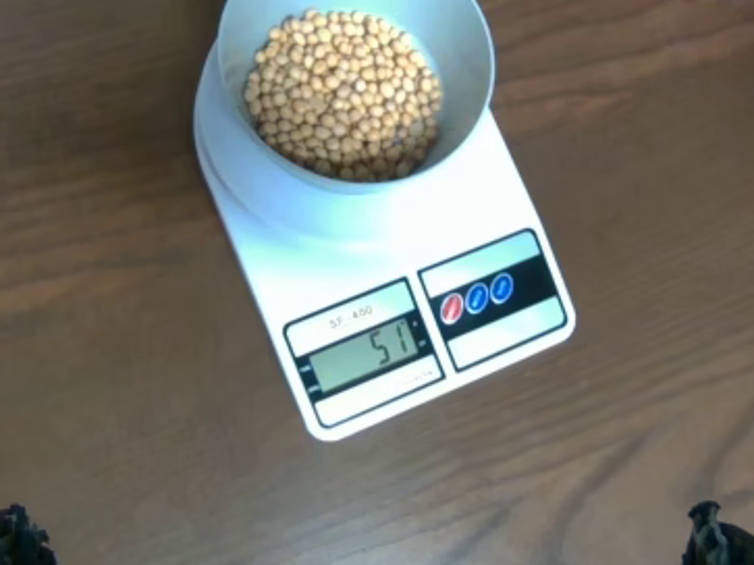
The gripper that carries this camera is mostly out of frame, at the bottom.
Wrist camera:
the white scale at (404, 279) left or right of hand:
Right
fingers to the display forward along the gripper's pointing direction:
0.224 m
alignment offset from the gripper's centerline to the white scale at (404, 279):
0.016 m right and 0.059 m down
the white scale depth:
0.339 m
